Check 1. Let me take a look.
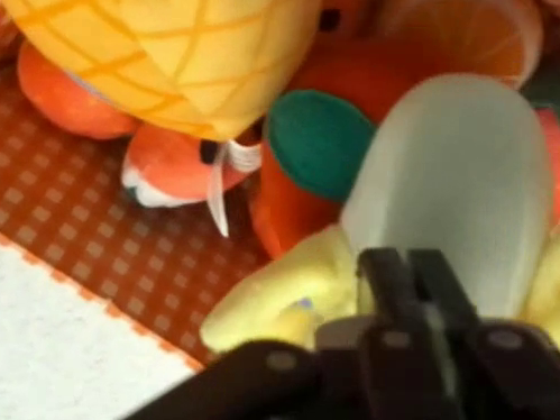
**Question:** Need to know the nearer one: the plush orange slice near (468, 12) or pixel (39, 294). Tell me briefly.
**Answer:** The plush orange slice near (468, 12).

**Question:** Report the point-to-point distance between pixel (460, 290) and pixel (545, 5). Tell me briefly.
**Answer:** Around 6.2 in, point to point.

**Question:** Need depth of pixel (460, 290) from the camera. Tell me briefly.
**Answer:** Around 5.9 in.

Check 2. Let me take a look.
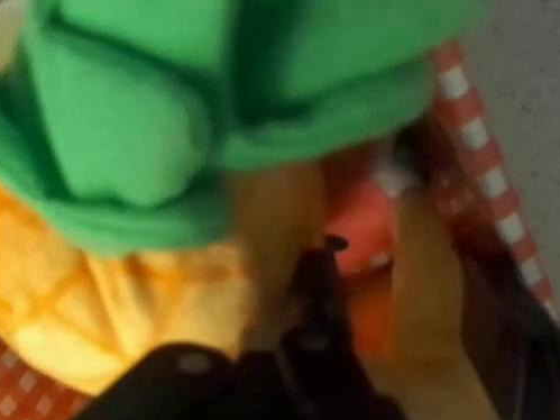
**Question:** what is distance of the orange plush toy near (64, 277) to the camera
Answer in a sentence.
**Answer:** That's 5.8 in.

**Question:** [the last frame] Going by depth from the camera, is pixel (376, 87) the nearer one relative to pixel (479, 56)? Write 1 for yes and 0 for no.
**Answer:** 1

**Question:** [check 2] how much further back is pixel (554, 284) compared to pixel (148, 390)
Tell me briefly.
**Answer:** Around 6.5 in, I think.

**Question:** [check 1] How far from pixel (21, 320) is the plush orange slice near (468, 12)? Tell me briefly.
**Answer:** Looks like 10.4 in.

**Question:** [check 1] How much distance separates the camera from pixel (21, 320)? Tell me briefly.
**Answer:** 15.8 in.

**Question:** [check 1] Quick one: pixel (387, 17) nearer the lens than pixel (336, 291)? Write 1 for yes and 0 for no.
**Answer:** 0

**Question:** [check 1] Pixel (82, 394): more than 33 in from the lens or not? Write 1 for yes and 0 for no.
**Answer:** 0

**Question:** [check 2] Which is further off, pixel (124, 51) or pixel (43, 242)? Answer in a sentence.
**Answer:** It would be pixel (43, 242).

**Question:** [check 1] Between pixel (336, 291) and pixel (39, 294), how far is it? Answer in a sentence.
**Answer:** My estimate is 9.9 in.

